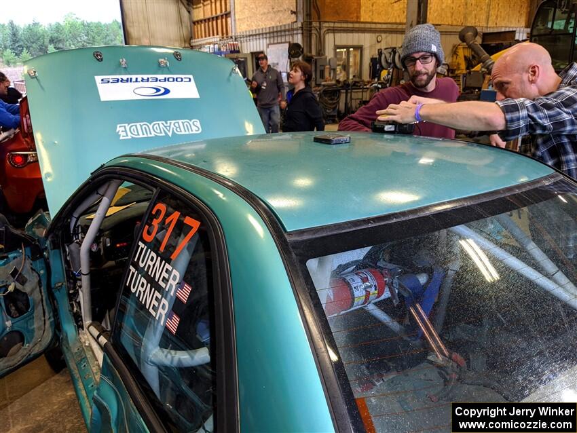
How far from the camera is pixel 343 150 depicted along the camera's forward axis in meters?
1.30

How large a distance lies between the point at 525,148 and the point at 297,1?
43.2ft

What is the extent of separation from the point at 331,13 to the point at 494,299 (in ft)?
48.8

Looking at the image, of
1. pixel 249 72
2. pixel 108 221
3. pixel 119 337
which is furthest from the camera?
pixel 249 72

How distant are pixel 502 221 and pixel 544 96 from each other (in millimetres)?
853

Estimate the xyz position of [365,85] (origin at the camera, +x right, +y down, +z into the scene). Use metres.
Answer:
(2.36, -4.00, 13.05)

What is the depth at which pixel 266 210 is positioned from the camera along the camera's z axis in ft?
2.79

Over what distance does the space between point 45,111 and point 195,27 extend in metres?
18.3

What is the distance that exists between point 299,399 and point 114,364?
2.51 ft

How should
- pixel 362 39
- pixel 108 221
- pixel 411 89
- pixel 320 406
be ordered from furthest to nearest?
pixel 362 39, pixel 411 89, pixel 108 221, pixel 320 406

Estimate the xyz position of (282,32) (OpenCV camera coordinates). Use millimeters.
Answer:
(-220, -6291, 14555)

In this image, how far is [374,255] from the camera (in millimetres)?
942

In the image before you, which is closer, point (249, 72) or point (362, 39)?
point (249, 72)

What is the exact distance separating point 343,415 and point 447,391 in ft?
1.07

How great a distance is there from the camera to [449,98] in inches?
101

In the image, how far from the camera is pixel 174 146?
4.85 ft

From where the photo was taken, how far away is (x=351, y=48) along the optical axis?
14297 millimetres

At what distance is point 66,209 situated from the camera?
1.70 metres

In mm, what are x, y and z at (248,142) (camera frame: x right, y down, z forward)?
(-140, -258, 1479)

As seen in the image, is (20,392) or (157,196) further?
(20,392)

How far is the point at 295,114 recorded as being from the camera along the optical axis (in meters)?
4.84

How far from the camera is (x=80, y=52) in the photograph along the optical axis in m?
2.67
